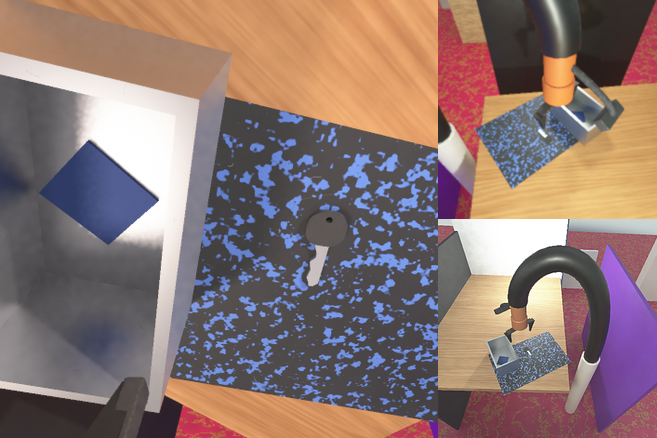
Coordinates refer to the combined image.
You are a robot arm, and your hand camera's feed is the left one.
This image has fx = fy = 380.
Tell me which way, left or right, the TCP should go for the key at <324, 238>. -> right
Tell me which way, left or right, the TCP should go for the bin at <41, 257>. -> left
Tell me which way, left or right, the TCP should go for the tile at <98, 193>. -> left
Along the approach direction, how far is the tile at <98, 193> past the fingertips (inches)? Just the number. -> 4.3
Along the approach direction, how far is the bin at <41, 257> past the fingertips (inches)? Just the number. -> 4.3
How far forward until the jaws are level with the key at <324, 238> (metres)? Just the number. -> 0.107
